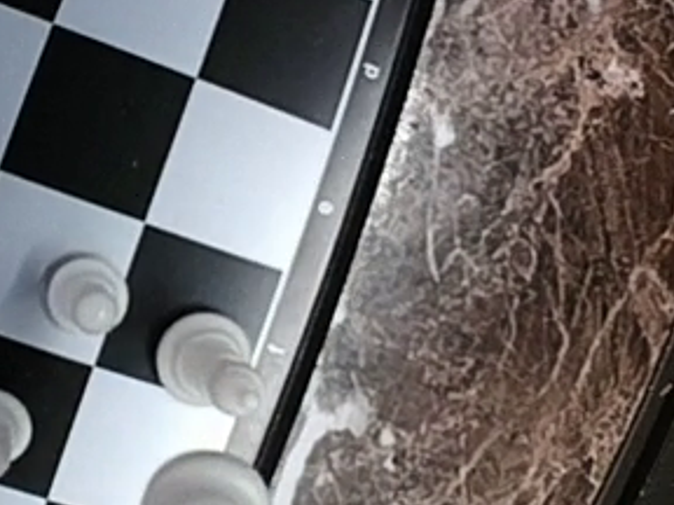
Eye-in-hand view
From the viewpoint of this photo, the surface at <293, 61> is 16.8 cm away.
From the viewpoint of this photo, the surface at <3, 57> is 14.5 cm away.
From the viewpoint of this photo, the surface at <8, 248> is 14.9 cm away.
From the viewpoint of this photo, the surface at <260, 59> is 16.5 cm away.
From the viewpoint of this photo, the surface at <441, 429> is 21.0 cm away.
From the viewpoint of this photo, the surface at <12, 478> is 15.4 cm away.
